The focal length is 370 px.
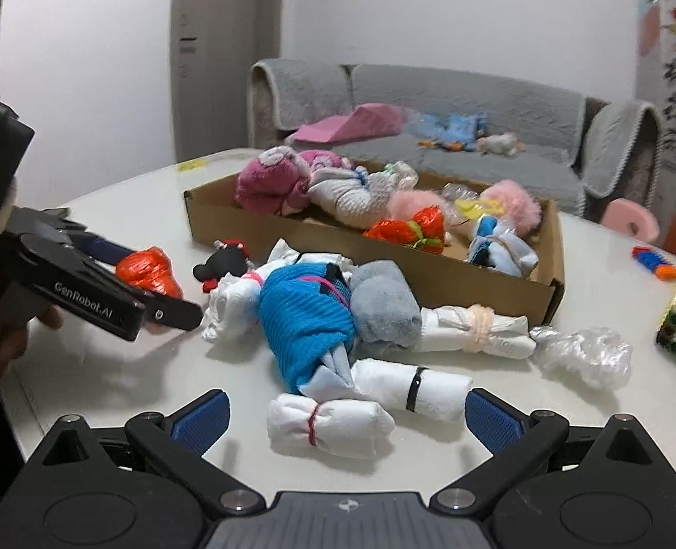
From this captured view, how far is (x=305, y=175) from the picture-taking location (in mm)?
366

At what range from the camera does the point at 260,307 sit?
19.2cm

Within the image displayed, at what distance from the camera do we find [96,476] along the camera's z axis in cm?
5.2

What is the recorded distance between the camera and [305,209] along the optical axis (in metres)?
0.401

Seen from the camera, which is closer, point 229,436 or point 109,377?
point 229,436

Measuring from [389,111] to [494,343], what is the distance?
4.390ft

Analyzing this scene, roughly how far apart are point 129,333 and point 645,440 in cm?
20.5

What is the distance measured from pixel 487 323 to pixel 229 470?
154 millimetres

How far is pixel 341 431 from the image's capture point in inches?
5.33

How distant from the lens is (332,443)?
137mm

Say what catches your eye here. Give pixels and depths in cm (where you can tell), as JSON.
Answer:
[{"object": "crumpled clear plastic bag", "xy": [584, 351]}, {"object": "pink band", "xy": [312, 425]}, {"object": "grey plush", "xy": [387, 304], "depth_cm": 18.3}, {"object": "grey sofa", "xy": [448, 90], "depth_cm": 152.9}]

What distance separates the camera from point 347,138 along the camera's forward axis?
4.438 ft

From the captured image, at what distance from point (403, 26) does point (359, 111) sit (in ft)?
2.708

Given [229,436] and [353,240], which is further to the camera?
[353,240]

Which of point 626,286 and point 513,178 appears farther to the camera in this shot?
point 513,178

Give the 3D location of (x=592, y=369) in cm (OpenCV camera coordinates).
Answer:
(14.4, 5.1, 16.6)

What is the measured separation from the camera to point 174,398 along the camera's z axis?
17.3cm

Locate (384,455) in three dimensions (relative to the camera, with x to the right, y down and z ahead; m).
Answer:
(0.020, 0.080, 0.148)
